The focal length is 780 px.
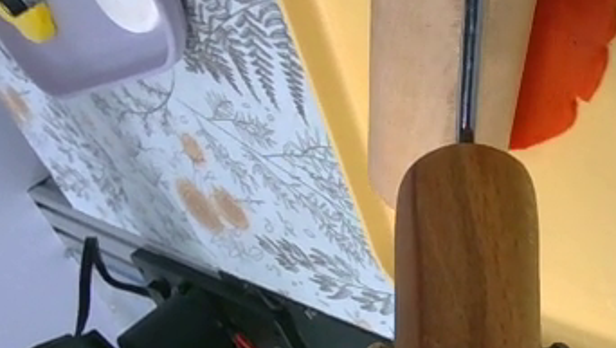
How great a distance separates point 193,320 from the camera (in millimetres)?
542

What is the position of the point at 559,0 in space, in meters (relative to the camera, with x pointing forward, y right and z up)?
(0.195, 0.064, 0.044)

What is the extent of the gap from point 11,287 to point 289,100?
21.91 inches

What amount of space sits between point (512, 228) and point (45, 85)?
433 millimetres

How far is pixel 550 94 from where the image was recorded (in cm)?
21.4

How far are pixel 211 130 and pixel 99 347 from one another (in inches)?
7.57

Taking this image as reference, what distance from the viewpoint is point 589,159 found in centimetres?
22.1

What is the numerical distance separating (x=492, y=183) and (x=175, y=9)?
0.24m

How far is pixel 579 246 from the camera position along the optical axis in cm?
24.4

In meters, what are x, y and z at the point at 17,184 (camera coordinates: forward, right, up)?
(0.798, -0.263, -0.013)

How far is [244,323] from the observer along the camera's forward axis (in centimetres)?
52.9

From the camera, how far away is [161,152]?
483 millimetres

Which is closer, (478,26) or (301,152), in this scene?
(478,26)

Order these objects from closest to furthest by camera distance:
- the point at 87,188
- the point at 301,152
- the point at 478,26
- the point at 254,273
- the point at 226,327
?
the point at 478,26 < the point at 301,152 < the point at 254,273 < the point at 226,327 < the point at 87,188

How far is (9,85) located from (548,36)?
512 millimetres

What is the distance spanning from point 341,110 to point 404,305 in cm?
16.8

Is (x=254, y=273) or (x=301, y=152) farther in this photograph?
(x=254, y=273)

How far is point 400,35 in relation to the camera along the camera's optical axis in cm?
18.7

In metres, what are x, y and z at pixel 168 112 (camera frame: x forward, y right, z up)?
(0.440, -0.070, 0.031)

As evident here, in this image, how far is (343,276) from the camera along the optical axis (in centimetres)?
39.7

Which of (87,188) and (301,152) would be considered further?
(87,188)

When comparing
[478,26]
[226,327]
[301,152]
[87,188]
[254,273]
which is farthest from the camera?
[87,188]

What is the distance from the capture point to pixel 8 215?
2.612 ft
